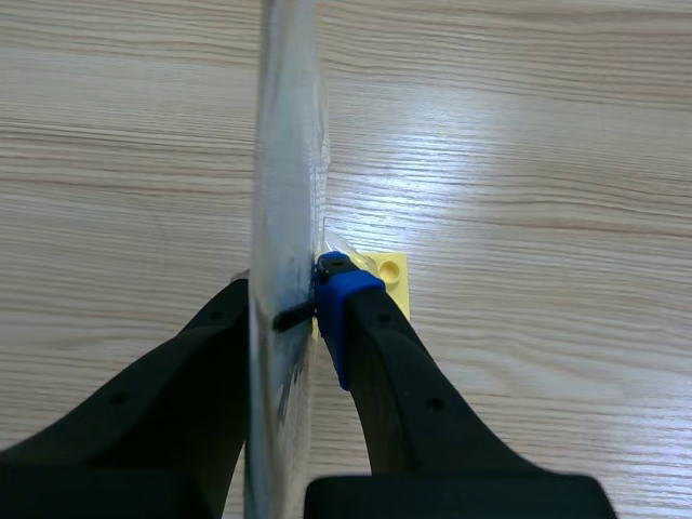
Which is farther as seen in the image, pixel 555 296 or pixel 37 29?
pixel 37 29

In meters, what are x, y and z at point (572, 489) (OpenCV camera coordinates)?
(0.023, 0.024, 0.043)

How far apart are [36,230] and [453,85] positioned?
25.3cm

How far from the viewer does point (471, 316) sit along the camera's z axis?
0.225 m

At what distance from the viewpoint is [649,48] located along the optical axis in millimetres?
282

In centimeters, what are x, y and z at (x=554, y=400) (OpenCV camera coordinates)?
(10.3, 7.3, 21.5)

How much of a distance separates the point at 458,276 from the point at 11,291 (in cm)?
23.2

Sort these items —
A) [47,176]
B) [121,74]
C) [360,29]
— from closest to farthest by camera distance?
[47,176], [121,74], [360,29]

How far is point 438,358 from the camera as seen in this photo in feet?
0.712

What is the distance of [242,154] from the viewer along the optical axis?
241 millimetres

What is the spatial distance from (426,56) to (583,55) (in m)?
0.106

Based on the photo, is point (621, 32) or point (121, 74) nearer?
point (121, 74)

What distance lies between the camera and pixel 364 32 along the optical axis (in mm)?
271

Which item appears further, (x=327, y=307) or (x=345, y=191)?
(x=345, y=191)

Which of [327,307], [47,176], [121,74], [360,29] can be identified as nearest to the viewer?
[327,307]

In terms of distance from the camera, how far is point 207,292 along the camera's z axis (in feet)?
0.716

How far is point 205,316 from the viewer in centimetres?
9.5

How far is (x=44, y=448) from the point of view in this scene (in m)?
0.054

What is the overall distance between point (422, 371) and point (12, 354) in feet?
0.728

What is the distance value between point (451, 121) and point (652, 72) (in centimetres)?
14.6

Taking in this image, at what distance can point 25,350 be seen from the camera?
204 millimetres

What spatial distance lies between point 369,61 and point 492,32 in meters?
0.086

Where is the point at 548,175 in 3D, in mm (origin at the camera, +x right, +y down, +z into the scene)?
(117, -49, 251)
